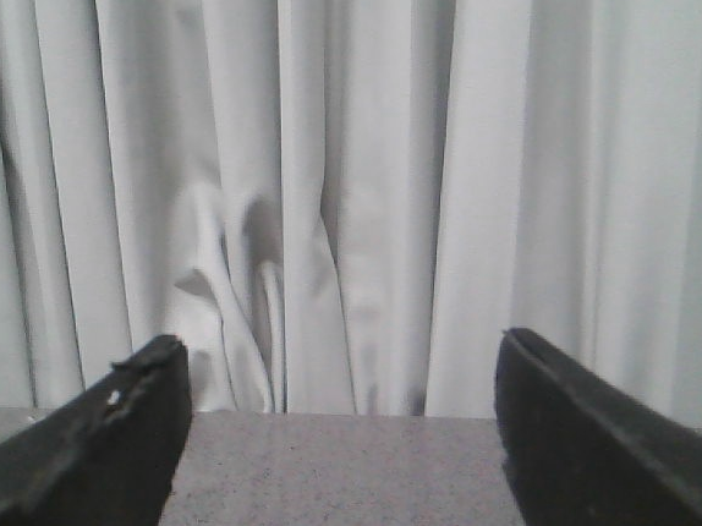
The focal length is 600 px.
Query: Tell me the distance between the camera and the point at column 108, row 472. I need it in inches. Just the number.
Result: 2.6
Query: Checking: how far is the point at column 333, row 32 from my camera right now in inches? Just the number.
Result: 24.3
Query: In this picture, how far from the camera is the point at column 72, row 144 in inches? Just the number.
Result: 24.7
